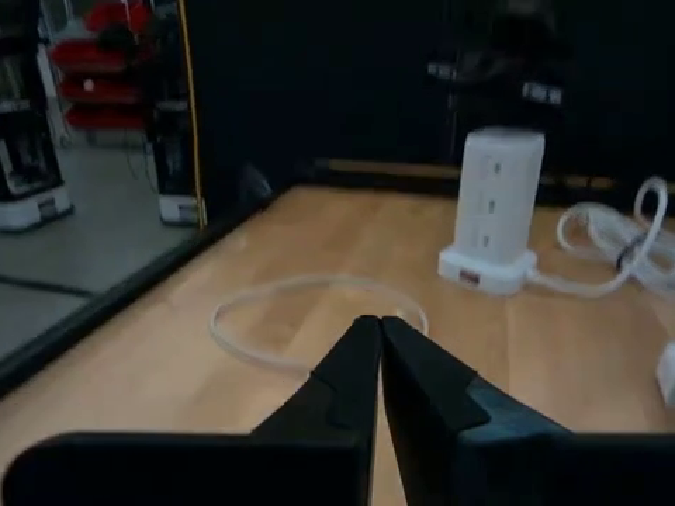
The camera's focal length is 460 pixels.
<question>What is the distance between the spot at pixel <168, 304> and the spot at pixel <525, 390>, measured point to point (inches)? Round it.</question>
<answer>13 inches</answer>
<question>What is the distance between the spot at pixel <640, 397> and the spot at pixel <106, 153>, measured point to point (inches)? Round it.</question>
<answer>193 inches</answer>
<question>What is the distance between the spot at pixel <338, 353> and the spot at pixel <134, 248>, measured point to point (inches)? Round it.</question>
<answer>106 inches</answer>
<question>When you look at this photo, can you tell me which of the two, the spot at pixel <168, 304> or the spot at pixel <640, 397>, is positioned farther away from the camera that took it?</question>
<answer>The spot at pixel <168, 304></answer>
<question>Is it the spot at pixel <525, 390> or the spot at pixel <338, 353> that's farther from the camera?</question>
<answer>The spot at pixel <525, 390></answer>
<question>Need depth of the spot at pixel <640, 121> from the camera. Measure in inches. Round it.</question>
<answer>39 inches</answer>
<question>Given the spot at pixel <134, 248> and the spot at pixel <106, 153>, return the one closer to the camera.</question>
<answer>The spot at pixel <134, 248></answer>
